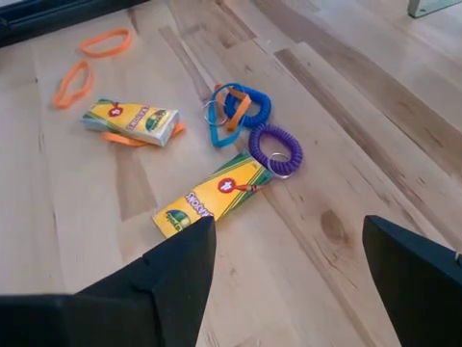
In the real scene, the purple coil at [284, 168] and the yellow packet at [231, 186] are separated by 49 millimeters, point to point.
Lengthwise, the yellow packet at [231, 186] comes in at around 96 millimeters.
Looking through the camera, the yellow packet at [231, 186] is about 255 millimeters away.
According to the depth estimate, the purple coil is 271 millimeters from the camera.
